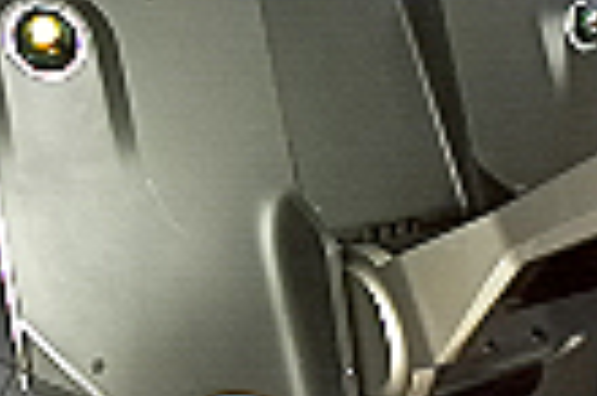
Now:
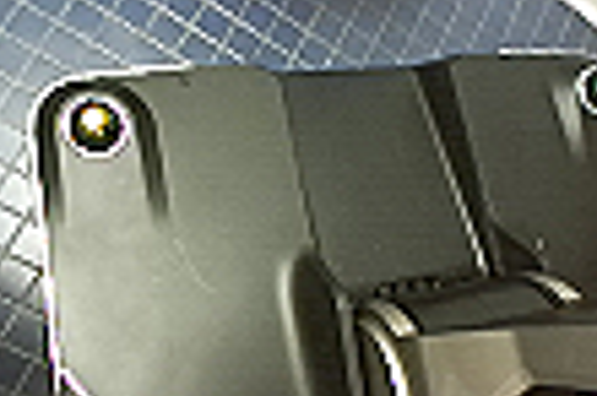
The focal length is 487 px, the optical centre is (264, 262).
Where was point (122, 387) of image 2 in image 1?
[91, 342]
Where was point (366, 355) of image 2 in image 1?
[355, 305]
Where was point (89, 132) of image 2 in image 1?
[38, 48]
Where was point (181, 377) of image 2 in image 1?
[157, 330]
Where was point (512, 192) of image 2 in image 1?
[498, 132]
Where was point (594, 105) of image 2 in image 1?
[580, 40]
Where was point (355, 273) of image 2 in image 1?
[337, 217]
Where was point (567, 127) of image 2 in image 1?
[552, 64]
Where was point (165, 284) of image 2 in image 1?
[135, 229]
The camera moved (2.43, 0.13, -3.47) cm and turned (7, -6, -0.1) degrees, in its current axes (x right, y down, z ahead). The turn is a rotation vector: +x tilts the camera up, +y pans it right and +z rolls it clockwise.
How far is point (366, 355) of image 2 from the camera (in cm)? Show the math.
Match in image 1: (355, 305)
Lens distortion: small
With the camera's turn undone = (355, 305) rotated by (-7, 6, 0.1) degrees = (411, 368)
Parallax in x = 411 − 366 = 45 px
Pixels from centre = 411 − 264 = 147 px
Depth = (focal length × move right − pixels from centre × move ahead) ÷ parallax = (487 × 2.43 − 147 × (-3.47)) ÷ 45 = (1183.41 − (-510.09)) ÷ 45 = 1693.5 ÷ 45 = 37.6 cm
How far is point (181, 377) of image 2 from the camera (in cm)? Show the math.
Match in image 1: (157, 330)
Lens distortion: small
With the camera's turn undone = (157, 330) rotated by (-7, 6, 0.1) degrees = (207, 390)
Parallax in x = 207 − 181 = 26 px
Pixels from centre = 207 − 264 = -57 px
Depth = (focal length × move right − pixels from centre × move ahead) ÷ parallax = (487 × 2.43 − (-57) × (-3.47)) ÷ 26 = (1183.41 − 197.79) ÷ 26 = 985.62 ÷ 26 = 37.9 cm
